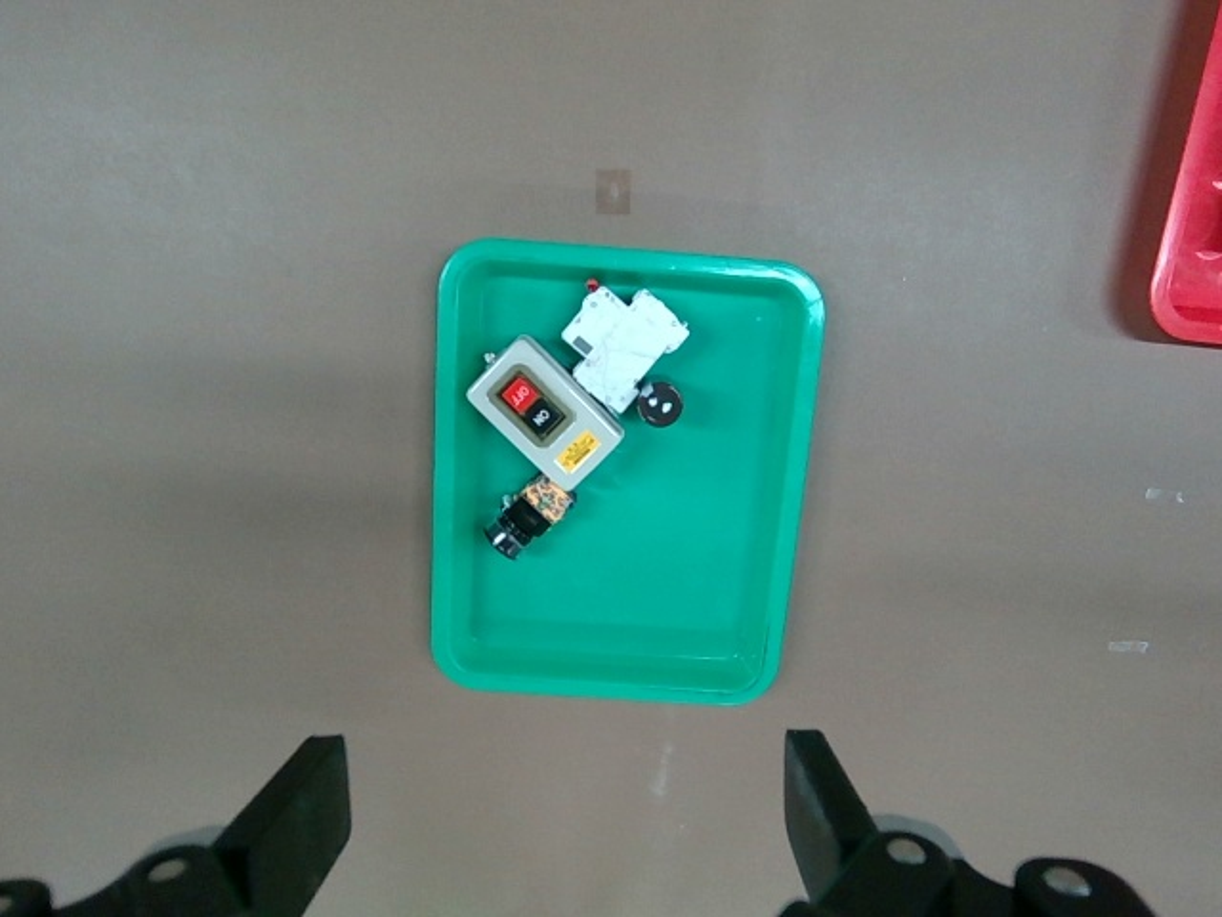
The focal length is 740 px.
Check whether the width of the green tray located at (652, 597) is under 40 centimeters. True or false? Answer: True
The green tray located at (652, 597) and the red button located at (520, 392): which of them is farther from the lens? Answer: green tray
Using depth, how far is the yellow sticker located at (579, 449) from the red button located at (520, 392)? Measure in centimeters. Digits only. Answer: 5.5
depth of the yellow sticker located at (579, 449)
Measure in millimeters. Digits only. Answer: 499
